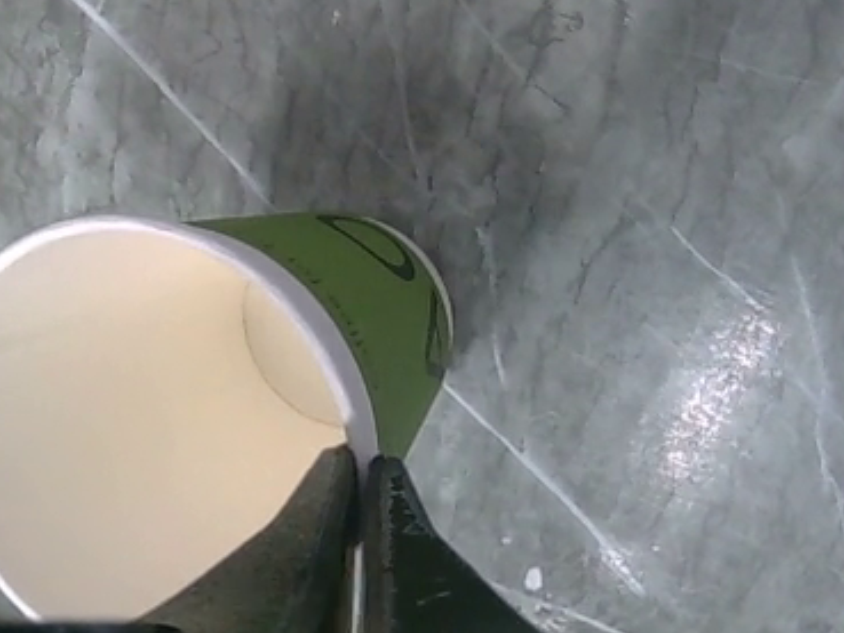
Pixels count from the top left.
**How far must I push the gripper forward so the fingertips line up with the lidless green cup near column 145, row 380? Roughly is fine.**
Approximately 0.04 m.

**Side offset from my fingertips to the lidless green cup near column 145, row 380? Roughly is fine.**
0.05 m to the left.

